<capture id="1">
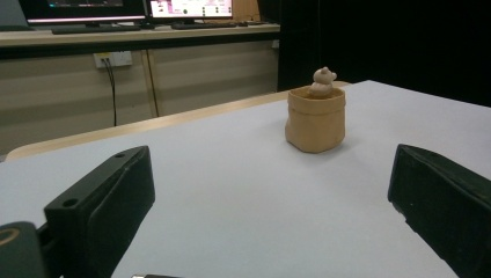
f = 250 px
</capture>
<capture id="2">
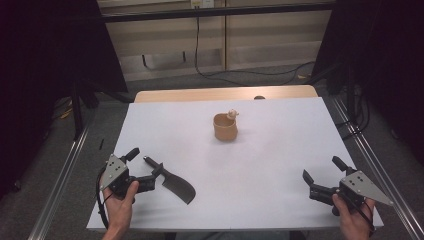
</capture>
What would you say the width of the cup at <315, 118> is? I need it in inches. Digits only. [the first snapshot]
3.0
